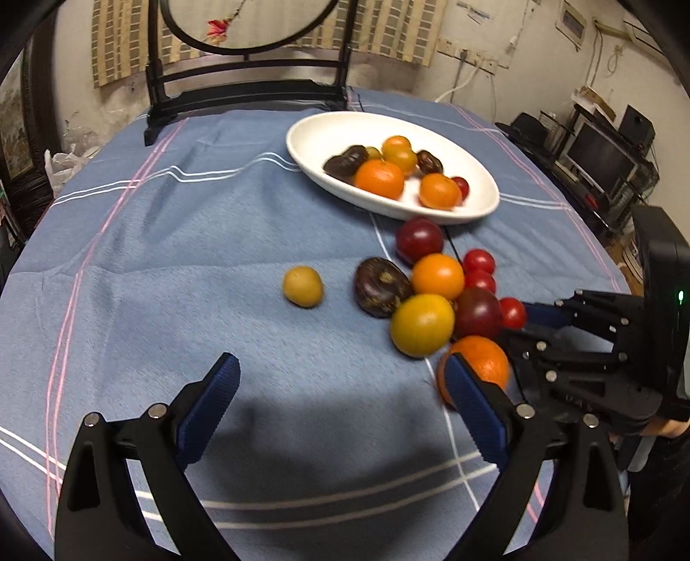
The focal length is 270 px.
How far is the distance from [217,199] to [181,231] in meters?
0.046

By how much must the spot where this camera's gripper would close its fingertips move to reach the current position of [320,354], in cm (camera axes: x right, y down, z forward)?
(-1.2, 0.7, 2.3)

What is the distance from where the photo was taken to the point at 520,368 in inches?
6.30

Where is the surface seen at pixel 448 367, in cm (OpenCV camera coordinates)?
(4.7, 3.6, 10.4)

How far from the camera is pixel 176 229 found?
19.3 cm

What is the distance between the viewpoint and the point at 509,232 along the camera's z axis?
0.264m

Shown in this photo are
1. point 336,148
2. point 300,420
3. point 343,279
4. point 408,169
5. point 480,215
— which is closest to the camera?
point 300,420

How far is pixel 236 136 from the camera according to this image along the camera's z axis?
31.5 cm

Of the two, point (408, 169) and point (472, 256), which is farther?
point (408, 169)

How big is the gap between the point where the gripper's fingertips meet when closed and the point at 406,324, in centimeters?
4.1

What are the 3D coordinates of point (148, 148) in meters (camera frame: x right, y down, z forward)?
(-0.297, -0.209, 0.287)

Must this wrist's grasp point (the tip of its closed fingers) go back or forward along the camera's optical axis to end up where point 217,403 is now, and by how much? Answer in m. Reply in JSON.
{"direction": "back", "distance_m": 0.048}

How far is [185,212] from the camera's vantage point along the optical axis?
0.207m

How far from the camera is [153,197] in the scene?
0.210m

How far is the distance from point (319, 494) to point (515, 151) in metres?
0.683

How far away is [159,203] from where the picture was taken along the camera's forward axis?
0.690ft

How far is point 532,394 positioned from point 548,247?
0.713ft

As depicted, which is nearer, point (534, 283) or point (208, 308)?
point (208, 308)

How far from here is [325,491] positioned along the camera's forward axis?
10.5 cm

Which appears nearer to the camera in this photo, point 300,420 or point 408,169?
point 300,420

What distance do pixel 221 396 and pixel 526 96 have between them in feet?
5.591

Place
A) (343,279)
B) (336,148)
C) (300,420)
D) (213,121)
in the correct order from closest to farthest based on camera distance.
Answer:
(300,420), (343,279), (336,148), (213,121)

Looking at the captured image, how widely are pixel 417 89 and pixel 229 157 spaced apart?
1.084 meters

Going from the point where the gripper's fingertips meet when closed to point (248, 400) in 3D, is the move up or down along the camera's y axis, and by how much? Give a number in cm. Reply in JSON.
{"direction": "down", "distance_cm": 2.9}

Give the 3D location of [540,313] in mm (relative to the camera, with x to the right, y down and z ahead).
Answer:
(156, 23, 162)

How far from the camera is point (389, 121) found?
34.4 cm

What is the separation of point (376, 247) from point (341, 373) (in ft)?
0.359
